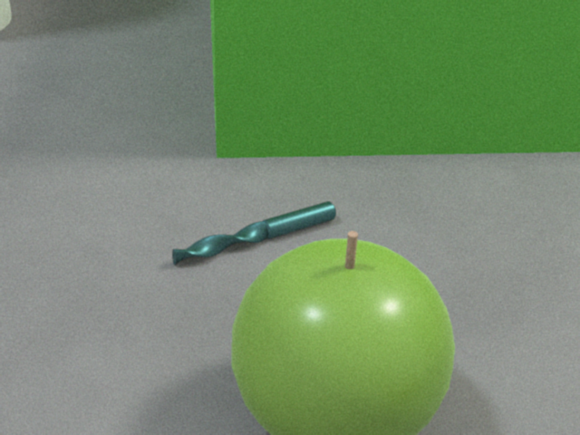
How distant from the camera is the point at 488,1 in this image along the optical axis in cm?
32.6

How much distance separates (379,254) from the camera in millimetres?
211

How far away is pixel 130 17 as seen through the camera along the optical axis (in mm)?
491

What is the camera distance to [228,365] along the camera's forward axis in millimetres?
251

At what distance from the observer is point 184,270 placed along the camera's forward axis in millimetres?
289

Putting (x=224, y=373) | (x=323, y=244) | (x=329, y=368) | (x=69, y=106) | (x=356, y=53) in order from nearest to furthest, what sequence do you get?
(x=329, y=368), (x=323, y=244), (x=224, y=373), (x=356, y=53), (x=69, y=106)

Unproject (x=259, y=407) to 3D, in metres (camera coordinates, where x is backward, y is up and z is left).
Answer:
(-0.203, -0.048, 0.008)

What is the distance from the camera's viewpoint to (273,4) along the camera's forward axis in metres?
0.318

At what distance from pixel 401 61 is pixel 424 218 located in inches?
2.69

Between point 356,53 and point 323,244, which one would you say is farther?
point 356,53

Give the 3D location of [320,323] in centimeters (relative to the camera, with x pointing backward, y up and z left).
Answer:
(-19.3, -2.5, -0.7)

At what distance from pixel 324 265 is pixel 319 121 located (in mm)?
155

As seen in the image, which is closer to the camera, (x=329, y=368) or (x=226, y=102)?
(x=329, y=368)

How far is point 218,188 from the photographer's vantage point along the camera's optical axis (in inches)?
13.19

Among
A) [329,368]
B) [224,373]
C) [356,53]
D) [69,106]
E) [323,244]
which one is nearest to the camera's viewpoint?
[329,368]

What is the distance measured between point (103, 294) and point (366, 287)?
0.376ft

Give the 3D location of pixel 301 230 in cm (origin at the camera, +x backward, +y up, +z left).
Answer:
(-31.2, -0.5, -0.4)

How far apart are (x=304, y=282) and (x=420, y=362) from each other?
3.4 centimetres

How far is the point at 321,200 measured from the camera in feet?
1.083

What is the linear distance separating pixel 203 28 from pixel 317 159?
16.3 centimetres

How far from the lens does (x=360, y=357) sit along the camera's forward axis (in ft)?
0.623

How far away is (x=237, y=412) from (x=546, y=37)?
20.8 centimetres

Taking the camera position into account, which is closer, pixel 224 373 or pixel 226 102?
pixel 224 373
